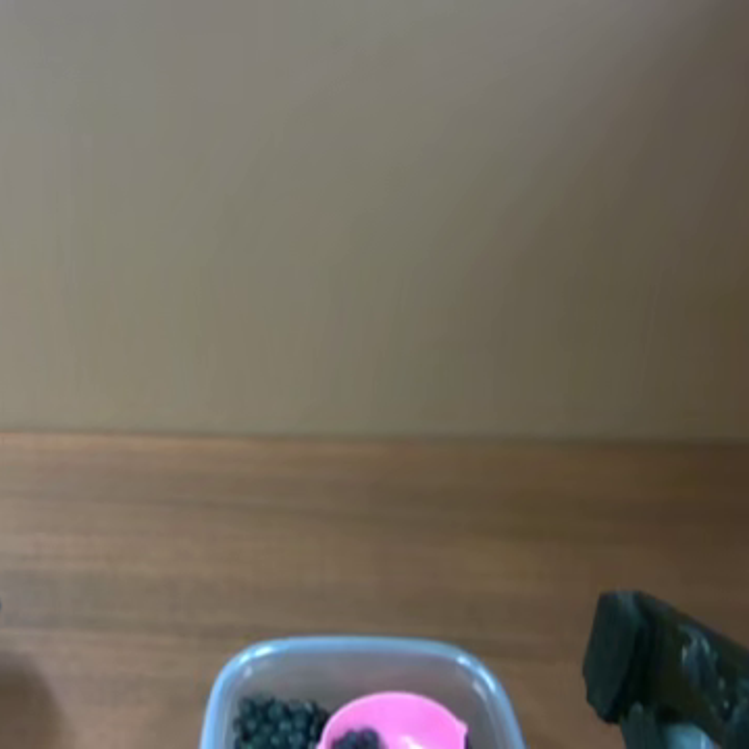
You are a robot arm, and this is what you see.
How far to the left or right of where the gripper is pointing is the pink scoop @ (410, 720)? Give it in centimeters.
7.1 cm right.

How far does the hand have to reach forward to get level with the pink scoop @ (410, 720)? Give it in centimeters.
19.1 cm.

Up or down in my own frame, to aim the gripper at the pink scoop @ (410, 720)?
Down.

